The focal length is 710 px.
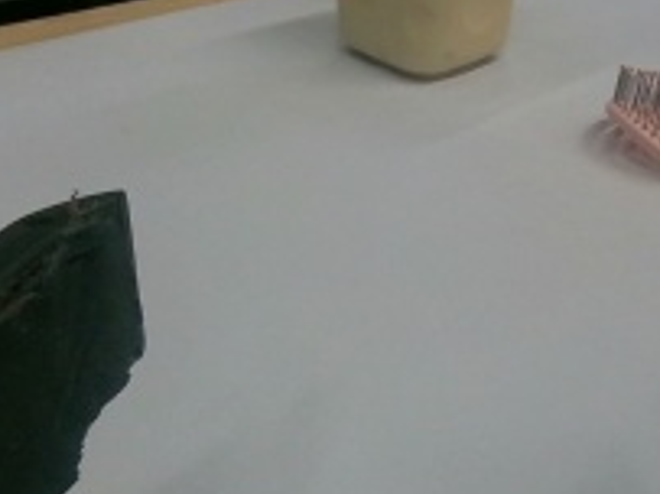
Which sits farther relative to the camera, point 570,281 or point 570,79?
point 570,79

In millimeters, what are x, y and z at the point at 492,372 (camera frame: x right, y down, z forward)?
(49, 37, 210)

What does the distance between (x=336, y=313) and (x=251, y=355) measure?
0.101ft

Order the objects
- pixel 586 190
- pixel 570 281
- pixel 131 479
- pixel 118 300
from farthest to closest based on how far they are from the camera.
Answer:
pixel 586 190
pixel 570 281
pixel 131 479
pixel 118 300

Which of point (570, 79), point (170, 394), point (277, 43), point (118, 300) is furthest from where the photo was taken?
point (277, 43)

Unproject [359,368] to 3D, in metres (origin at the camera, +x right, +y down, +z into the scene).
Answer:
(0.009, 0.036, 0.214)

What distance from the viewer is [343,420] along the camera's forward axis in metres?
0.198

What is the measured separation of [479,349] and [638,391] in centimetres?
4.9

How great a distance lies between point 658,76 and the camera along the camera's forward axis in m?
0.318

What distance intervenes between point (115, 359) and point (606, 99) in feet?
1.121

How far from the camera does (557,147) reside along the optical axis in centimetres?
32.2

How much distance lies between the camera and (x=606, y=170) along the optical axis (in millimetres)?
305

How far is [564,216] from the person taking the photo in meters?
0.275

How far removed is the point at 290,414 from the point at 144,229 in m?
0.106

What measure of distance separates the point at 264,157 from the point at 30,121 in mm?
115

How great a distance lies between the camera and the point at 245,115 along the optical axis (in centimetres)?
34.9

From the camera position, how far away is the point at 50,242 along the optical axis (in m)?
0.079

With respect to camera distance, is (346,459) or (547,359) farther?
(547,359)

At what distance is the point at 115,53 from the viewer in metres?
0.412

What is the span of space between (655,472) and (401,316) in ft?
0.290

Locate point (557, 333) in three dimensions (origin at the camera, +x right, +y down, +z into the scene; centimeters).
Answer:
(7.4, 2.8, 22.3)

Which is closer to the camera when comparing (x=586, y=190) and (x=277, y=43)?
(x=586, y=190)

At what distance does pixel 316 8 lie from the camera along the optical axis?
479 mm
